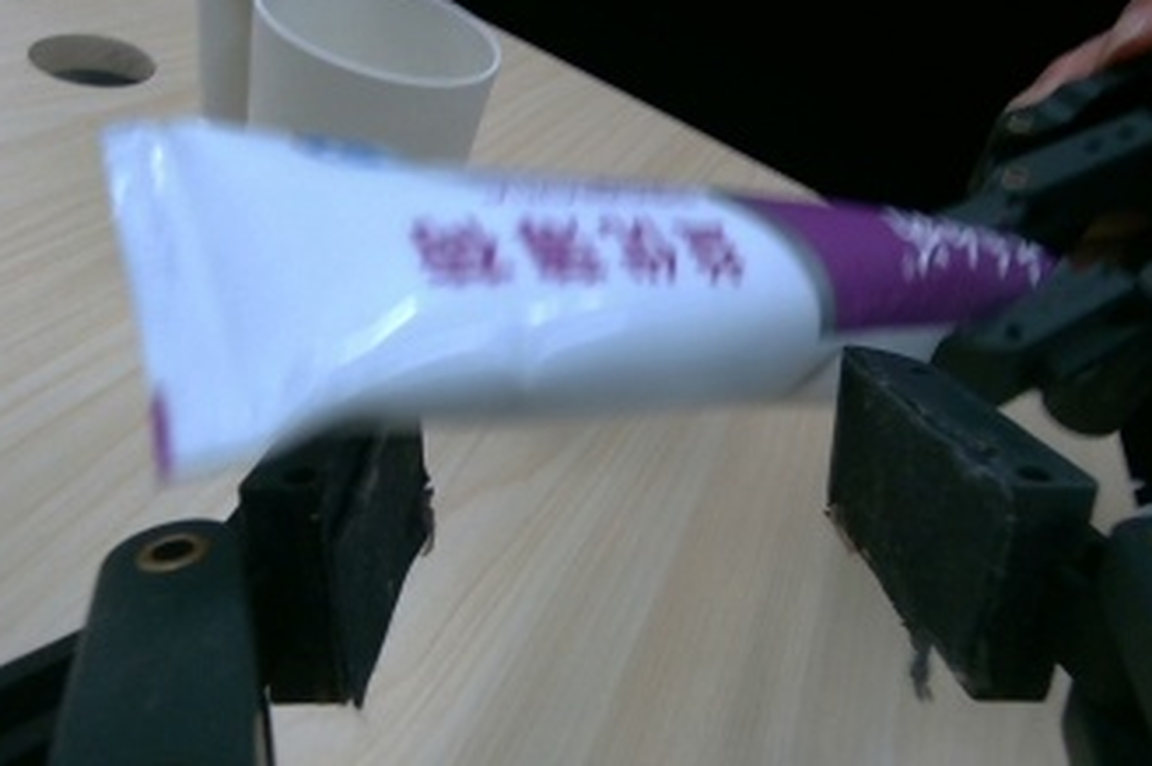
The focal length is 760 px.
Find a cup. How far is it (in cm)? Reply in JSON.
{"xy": [299, 68], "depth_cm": 20.7}
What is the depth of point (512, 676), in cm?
20.0
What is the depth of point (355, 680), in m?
0.07
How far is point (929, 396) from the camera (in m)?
0.08
